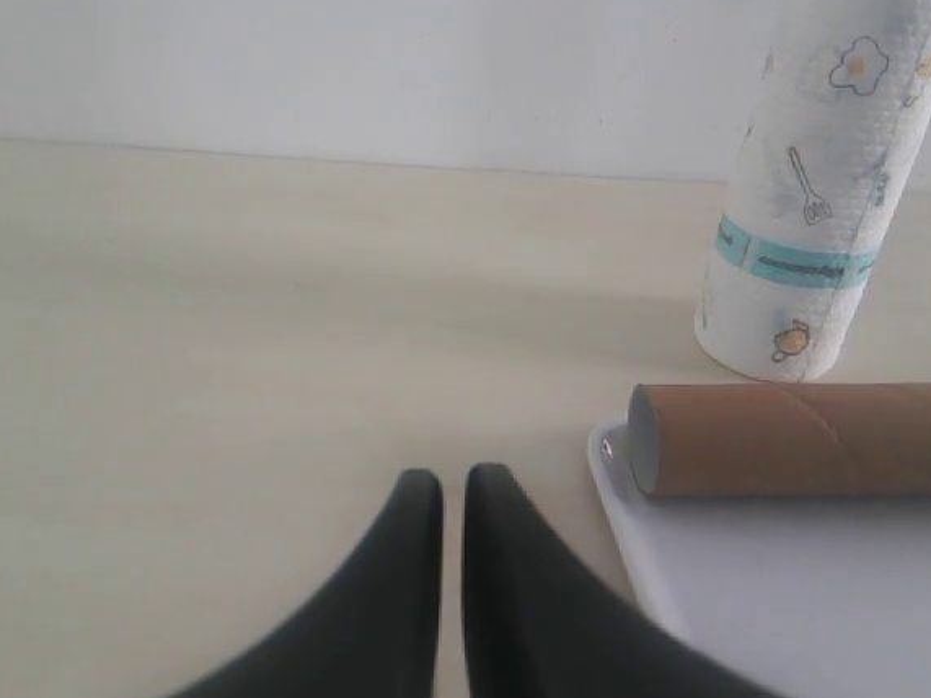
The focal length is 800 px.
From the camera's view, if the gripper moved a little leftward, would the space between it and the paper towel roll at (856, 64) get smaller or larger?
=> larger
The paper towel roll would fall on which page of a book spread, left or right, if the image is printed as-is?
=> right
